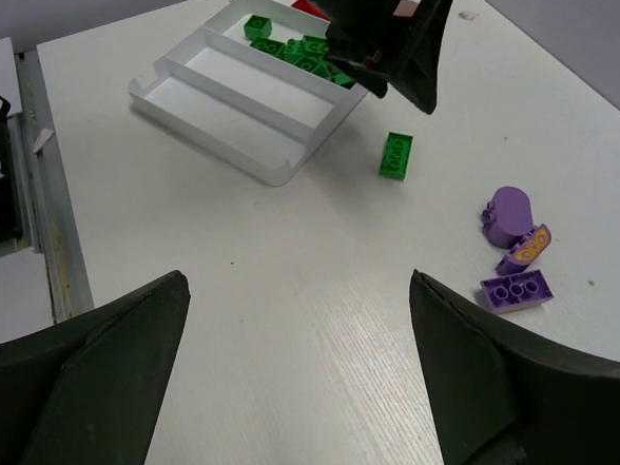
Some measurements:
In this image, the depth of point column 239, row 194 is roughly 501 mm.
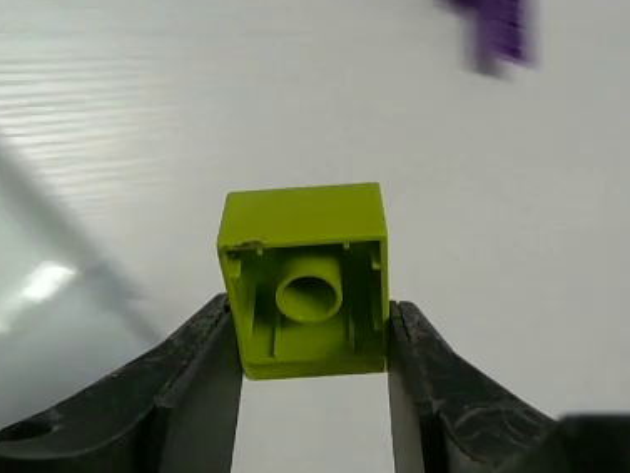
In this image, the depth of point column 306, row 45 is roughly 338 mm.
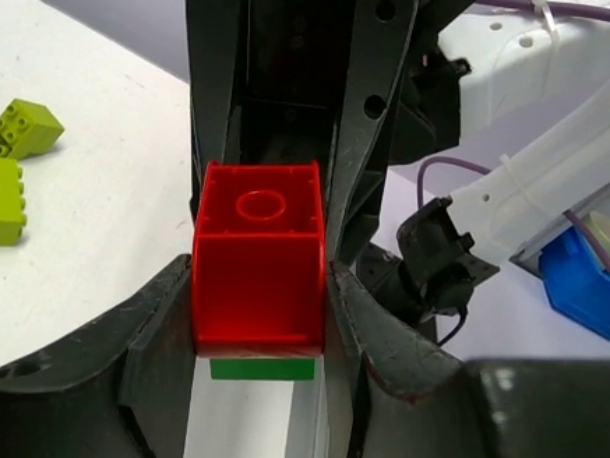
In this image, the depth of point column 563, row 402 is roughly 33 mm.
